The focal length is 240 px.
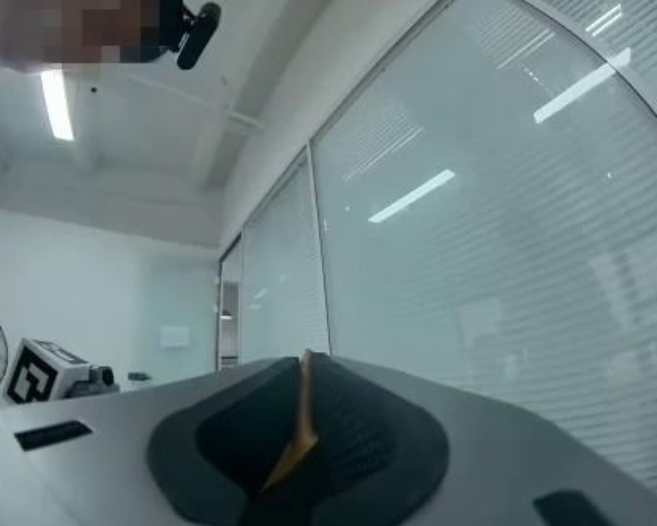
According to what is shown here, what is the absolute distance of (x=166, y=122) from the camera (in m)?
1.803

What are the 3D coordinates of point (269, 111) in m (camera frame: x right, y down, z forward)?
(-0.510, -1.338, 1.815)

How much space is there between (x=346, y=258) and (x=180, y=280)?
2092mm

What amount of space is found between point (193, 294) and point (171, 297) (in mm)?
229

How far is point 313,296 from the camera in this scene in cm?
100.3

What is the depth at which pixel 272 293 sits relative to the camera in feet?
4.314

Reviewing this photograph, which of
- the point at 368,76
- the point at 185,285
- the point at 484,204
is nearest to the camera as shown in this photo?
the point at 484,204

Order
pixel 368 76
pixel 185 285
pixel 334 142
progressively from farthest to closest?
pixel 185 285
pixel 334 142
pixel 368 76

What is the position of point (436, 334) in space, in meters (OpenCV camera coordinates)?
(0.270, 0.180, 0.574)

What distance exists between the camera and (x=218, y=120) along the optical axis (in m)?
1.854

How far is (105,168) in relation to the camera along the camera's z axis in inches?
77.45

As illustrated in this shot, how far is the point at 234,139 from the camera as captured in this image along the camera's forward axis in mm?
2292

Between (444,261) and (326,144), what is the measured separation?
81.4cm

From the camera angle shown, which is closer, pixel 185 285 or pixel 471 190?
pixel 471 190

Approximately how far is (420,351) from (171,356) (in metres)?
2.293

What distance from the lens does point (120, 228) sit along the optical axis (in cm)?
197.1

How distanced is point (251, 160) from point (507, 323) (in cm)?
218.2

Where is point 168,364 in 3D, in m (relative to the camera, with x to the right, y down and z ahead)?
(-1.485, 0.999, 1.918)

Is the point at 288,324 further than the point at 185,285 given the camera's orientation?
No

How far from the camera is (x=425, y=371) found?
0.581 m

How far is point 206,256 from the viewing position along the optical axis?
8.093 ft

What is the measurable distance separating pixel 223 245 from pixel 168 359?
1271 mm

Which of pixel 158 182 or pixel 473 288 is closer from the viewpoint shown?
pixel 473 288
